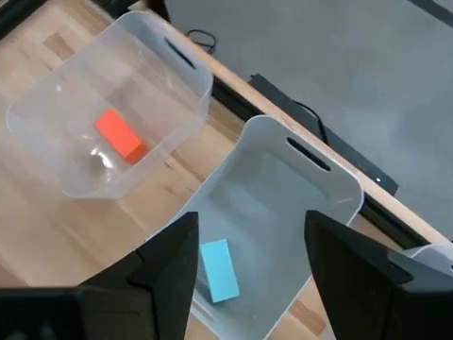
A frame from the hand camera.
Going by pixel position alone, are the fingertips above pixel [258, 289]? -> yes
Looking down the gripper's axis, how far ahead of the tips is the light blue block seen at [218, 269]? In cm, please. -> approx. 17.3 cm
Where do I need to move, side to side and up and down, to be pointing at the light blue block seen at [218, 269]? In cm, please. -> left: 2.0 cm, down: 15.7 cm
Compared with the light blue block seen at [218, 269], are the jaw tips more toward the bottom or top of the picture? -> top
